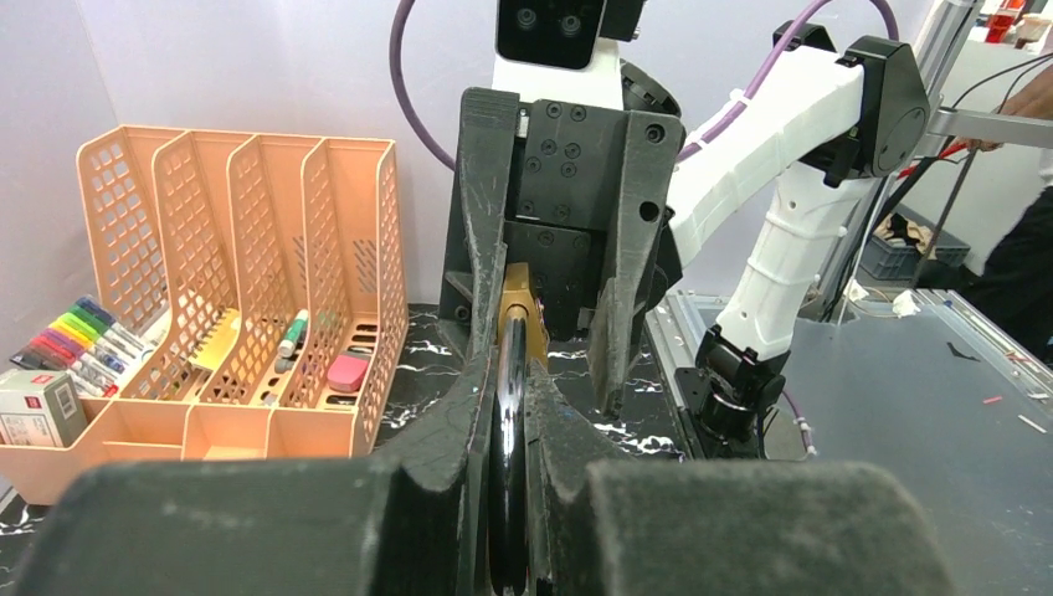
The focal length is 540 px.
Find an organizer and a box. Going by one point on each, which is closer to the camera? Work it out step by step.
Organizer: pixel (242, 220), depth ≈ 61.6 cm
Box: pixel (41, 410), depth ≈ 48.3 cm
Comparison: 48.3 < 61.6
Answer: box
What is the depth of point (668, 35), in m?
0.667
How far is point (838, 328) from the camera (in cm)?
84.2
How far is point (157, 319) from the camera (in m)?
0.664
